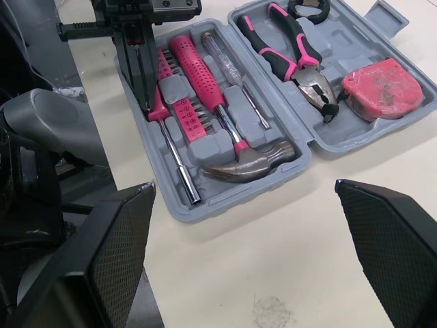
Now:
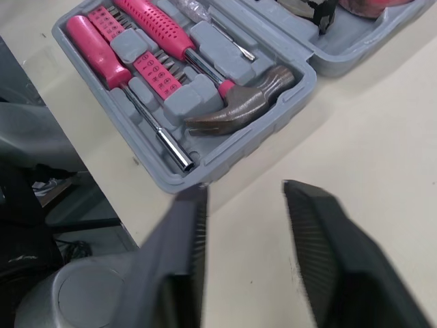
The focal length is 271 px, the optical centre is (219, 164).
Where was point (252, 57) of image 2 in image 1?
[267, 126]
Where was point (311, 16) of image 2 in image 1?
[320, 108]
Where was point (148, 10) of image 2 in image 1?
[195, 63]
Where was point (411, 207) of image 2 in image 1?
[356, 279]
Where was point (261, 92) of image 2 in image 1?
[266, 158]
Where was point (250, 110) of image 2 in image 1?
[254, 170]
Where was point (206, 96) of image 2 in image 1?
[223, 148]
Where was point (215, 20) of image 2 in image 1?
[246, 87]
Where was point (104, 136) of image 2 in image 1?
[134, 154]
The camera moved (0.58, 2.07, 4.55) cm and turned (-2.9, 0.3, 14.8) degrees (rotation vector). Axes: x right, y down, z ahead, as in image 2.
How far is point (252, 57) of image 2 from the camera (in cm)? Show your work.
Same point in image 1: (267, 126)
Lens distortion: small
Without the rotation = (267, 126) rotated by (2.9, -0.3, -14.8) degrees = (253, 101)
Parallax in y = 101 − 57 = 44 px
Pixels from centre = 101 − 164 = -63 px
Depth = (focal length × move down − pixels from centre × move ahead) / parallax = (271 × 2.07 − (-63) × 4.55) / 44 = (560.97 − (-286.65)) / 44 = 847.62 / 44 = 19.3 cm
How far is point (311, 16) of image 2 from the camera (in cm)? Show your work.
Same point in image 1: (320, 108)
Lens distortion: small
Without the rotation = (320, 108) rotated by (2.9, -0.3, -14.8) degrees = (300, 70)
Parallax in y = 70 − 16 = 54 px
Pixels from centre = 70 − 164 = -94 px
Depth = (focal length × move down − pixels from centre × move ahead) / parallax = (271 × 2.07 − (-94) × 4.55) / 54 = (560.97 − (-427.7)) / 54 = 988.67 / 54 = 18.3 cm
